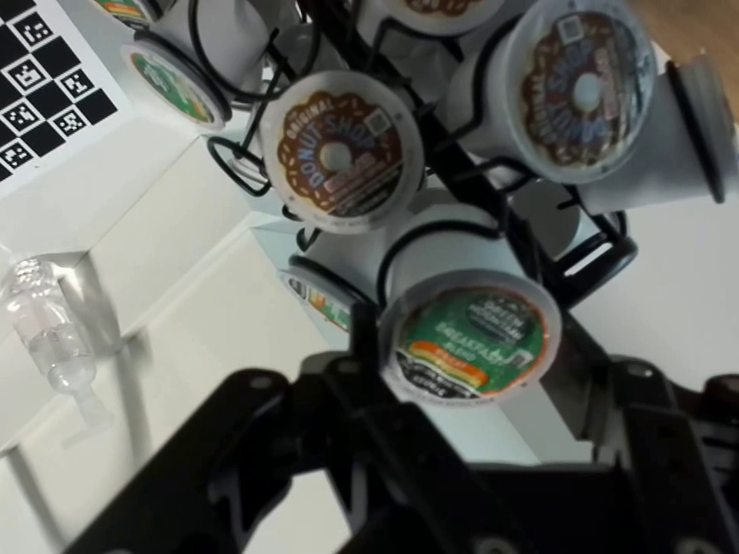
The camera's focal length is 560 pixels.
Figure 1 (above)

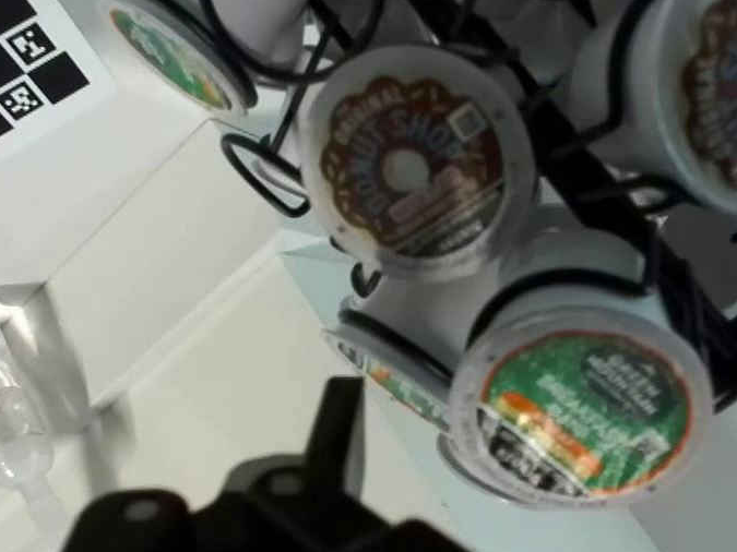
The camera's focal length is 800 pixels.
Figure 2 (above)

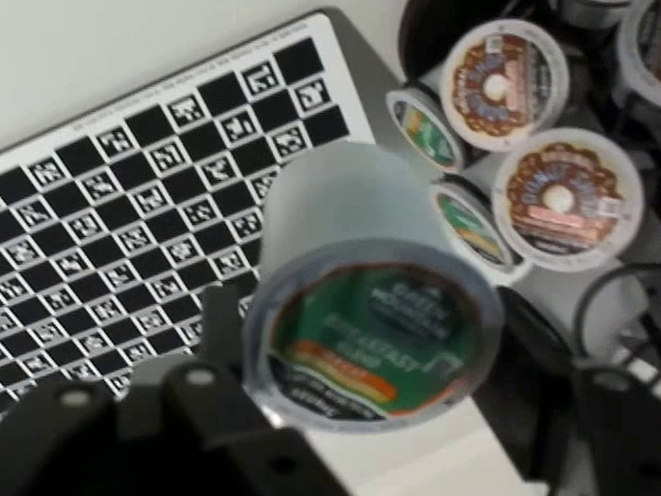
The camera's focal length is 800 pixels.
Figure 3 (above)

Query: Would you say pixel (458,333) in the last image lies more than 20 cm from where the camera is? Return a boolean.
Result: false
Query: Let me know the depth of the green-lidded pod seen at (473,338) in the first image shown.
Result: 14.3 cm
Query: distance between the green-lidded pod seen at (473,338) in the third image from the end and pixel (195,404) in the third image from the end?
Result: 50.7 cm
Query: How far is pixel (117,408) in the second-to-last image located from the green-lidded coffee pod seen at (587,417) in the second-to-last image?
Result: 52.9 cm
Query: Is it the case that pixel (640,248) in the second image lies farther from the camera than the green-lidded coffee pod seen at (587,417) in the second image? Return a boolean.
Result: true
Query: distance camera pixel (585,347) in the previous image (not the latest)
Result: 14.3 cm
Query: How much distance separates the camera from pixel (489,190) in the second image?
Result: 16.3 cm
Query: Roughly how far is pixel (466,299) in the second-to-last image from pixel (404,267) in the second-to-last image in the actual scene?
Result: 1.8 cm
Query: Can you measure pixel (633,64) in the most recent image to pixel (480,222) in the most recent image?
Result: 7.8 cm
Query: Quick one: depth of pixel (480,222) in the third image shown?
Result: 33.5 cm
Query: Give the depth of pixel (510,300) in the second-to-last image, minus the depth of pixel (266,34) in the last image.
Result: -22.1 cm
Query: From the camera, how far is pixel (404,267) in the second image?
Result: 17.5 cm
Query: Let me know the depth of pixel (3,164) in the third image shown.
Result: 38.6 cm
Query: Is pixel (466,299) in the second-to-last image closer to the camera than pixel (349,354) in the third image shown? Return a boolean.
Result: false
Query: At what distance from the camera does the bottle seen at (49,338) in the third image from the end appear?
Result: 54.5 cm
